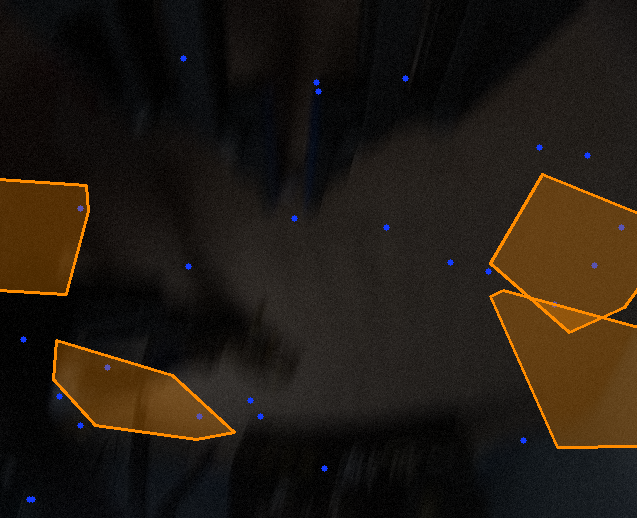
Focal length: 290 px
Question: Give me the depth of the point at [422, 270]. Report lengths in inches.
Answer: About 5.7 in

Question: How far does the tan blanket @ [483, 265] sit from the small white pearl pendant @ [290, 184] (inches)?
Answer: About 4.3 in

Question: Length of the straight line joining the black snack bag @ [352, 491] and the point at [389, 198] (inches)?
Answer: About 9.6 in

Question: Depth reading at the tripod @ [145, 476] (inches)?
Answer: About 8.7 in

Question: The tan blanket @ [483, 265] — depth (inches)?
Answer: About 5.5 in

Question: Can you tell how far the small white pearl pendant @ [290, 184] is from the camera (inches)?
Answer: About 4.7 in

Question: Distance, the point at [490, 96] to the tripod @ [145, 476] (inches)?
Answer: About 17.4 in

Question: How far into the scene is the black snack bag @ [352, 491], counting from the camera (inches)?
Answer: About 7.8 in

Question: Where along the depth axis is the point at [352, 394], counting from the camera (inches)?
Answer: About 8.3 in

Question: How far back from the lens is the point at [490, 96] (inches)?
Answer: About 3.7 in

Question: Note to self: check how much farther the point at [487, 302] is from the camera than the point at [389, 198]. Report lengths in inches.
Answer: About 1.2 in

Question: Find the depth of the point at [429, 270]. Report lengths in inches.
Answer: About 5.7 in

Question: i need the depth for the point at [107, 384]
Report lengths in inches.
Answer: About 5.0 in

